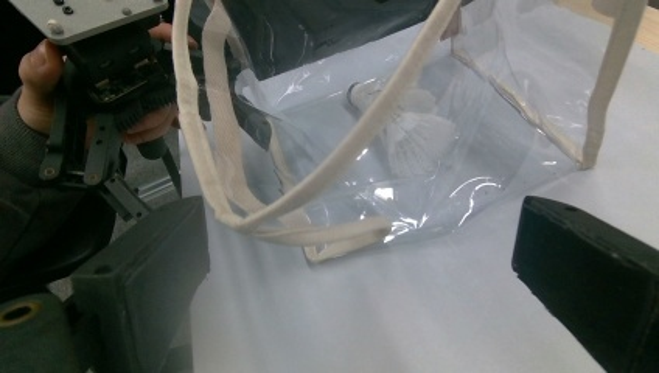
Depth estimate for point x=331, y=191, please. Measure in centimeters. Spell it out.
Thirty-one centimetres
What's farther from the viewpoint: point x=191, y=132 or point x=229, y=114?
Point x=229, y=114
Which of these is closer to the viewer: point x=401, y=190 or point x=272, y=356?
Point x=272, y=356
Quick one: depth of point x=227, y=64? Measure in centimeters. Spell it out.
Twenty-five centimetres
